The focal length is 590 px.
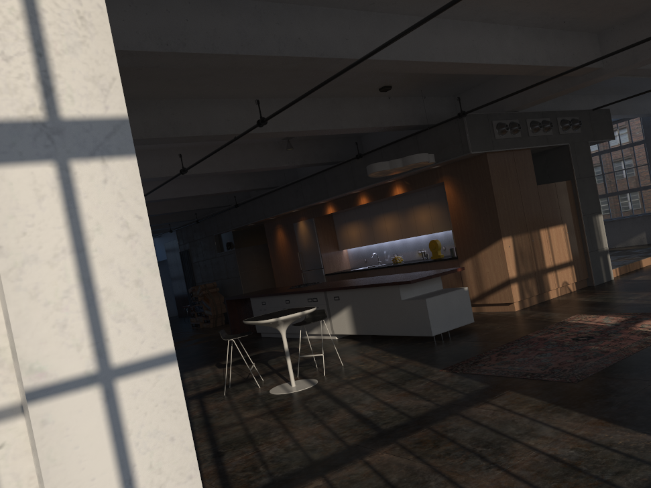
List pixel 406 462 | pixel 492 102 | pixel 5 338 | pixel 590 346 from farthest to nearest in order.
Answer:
pixel 492 102
pixel 590 346
pixel 406 462
pixel 5 338

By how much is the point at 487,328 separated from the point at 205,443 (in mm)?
4758

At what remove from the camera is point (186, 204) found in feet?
56.0

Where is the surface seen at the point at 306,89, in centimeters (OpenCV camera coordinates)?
(-27, -224, 870)

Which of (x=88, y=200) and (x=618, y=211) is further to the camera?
(x=618, y=211)

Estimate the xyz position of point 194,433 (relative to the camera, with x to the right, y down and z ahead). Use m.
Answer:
(-1.37, 1.99, 6.24)

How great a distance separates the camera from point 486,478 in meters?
3.72

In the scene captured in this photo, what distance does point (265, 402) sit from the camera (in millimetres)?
6974

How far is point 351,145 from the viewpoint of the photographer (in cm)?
1323

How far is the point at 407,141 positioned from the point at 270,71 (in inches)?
149

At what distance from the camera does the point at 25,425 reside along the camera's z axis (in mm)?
1666

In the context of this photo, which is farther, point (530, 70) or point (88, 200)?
point (530, 70)

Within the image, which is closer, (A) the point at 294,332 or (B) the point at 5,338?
(B) the point at 5,338

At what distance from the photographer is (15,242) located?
1587 mm

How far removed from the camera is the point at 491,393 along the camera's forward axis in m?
5.53

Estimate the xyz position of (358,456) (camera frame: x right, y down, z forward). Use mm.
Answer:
(257, 1658, 4573)

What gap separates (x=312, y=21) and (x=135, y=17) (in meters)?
1.71

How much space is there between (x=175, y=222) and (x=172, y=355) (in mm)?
18749

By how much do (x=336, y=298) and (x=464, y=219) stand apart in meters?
2.66

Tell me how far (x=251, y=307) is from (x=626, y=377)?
403 inches

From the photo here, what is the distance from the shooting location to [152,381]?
173cm

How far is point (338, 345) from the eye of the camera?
998 cm

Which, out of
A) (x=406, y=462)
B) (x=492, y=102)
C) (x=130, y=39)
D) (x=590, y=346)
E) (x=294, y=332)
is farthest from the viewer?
(x=294, y=332)
